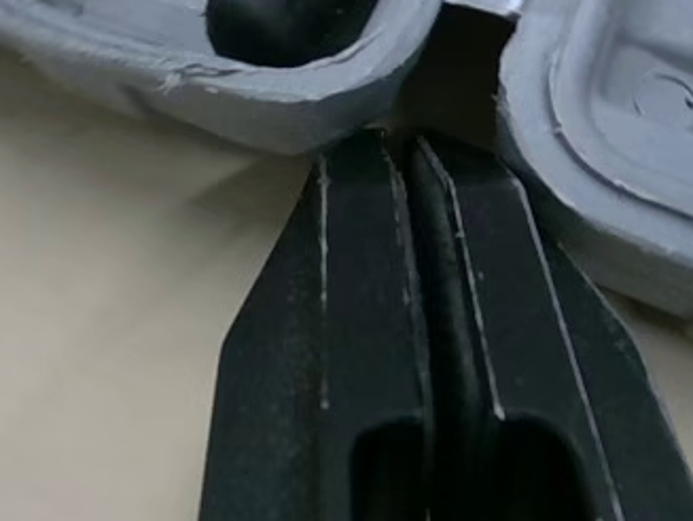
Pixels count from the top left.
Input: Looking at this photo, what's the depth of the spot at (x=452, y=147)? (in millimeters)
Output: 80
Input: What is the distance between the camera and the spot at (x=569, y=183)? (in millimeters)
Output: 74
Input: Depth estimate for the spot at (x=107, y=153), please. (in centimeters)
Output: 10.7
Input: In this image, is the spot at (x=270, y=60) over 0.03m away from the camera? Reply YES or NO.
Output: YES
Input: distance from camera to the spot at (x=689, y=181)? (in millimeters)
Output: 77
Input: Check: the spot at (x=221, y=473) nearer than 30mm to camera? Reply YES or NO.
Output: NO
